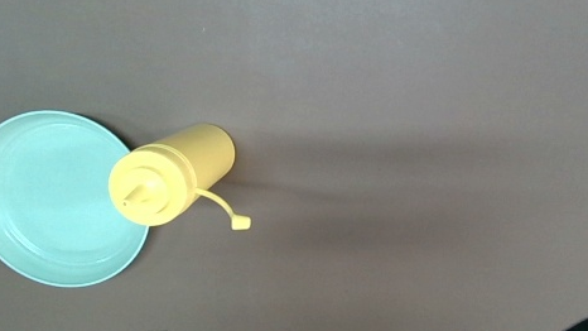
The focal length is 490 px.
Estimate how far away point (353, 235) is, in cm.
55.9
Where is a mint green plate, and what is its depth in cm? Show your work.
Pixel: (43, 214)
Edge pixels: (31, 112), (75, 286)
Apparent size = √((75 − 31)² + (286 − 112)²) = 179 px
Physical size ≈ 19.8 cm
Depth = focal length × physical size / apparent size = 490 × 19.8 / 179 = 54.2 cm
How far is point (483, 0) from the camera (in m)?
0.505
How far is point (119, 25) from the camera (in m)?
0.511
